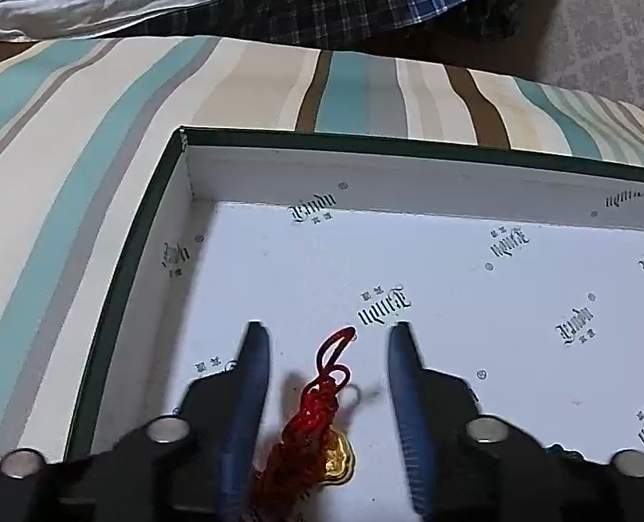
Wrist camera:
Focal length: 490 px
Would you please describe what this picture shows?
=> A gripper with two dark fingers is positioned over a red knotted cord ornament with a gold piece, inside a shallow white-lined box with a dark green rim on striped fabric.
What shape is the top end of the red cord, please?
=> Looped
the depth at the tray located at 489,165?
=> Depth: 169 millimeters.
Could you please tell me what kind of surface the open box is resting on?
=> It is resting on a soft-looking surface covered in striped fabric.
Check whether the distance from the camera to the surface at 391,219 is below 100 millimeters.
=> Nope.
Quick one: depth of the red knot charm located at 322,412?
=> Depth: 125 millimeters.
